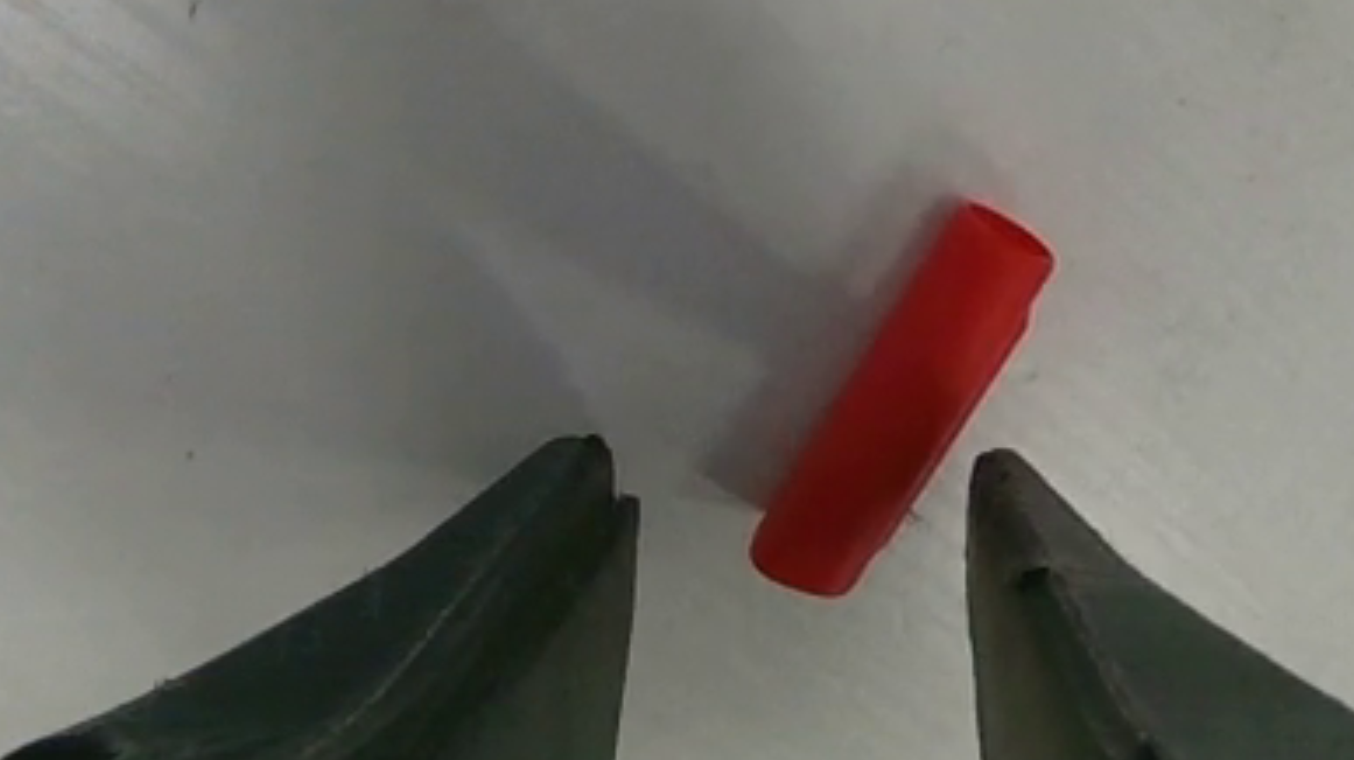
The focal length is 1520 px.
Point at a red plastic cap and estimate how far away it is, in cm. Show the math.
Pixel: (953, 327)
Edges: (790, 586), (1018, 224)
Apparent size = √((1018 − 790)² + (586 − 224)²) = 428 px
Actual size ≈ 4.4 cm
Distance = focal length × actual size / apparent size = 1520 × 4.4 / 428 = 15.6 cm
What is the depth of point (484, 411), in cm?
14.8
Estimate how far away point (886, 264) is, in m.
0.15
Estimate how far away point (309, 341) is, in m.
0.14
